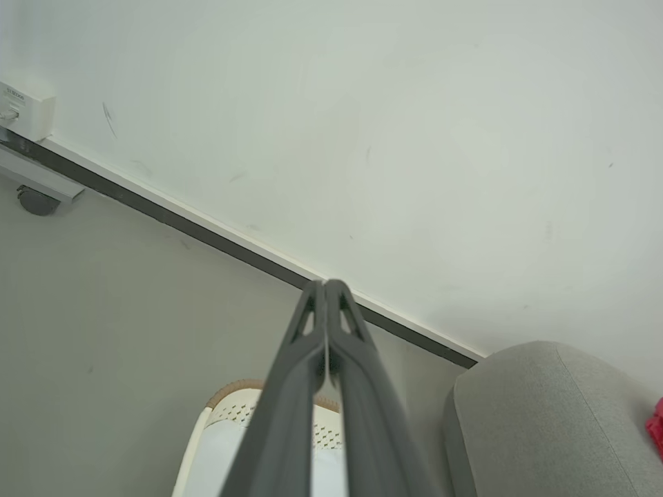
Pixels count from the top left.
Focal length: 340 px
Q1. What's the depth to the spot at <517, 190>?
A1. 68.0 cm

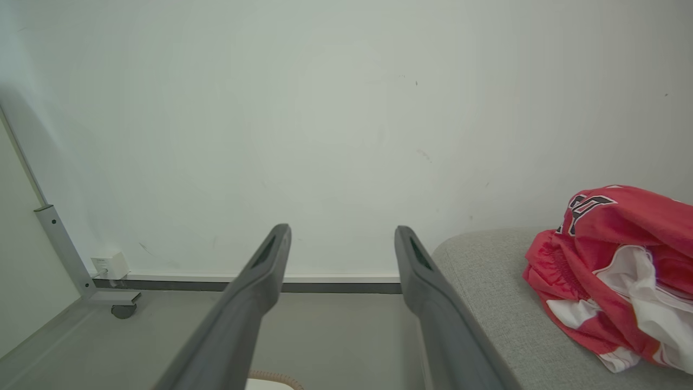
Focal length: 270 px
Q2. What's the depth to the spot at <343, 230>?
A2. 75.5 cm

